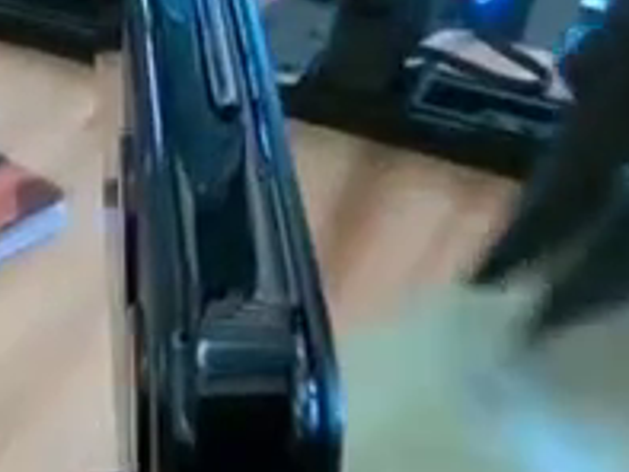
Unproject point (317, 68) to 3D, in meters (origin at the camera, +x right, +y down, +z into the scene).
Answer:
(-0.002, -0.095, 0.625)

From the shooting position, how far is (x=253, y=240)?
0.08m

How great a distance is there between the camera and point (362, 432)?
1.386ft

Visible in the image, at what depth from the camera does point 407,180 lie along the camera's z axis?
600 mm

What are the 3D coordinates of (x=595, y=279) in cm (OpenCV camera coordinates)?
(6.0, 1.1, 24.5)

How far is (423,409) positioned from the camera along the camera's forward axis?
0.44 meters

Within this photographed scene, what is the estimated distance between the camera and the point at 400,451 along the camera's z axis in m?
0.42

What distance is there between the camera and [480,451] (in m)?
0.42

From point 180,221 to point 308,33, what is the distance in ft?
1.79

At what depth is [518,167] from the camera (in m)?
0.61

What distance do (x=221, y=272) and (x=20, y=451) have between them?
33.1cm

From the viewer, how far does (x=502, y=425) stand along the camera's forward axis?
44.0cm

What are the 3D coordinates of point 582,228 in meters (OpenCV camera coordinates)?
(0.057, -0.001, 0.245)

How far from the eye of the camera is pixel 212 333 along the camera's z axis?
7.2 cm

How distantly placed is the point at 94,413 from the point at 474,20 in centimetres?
37.2
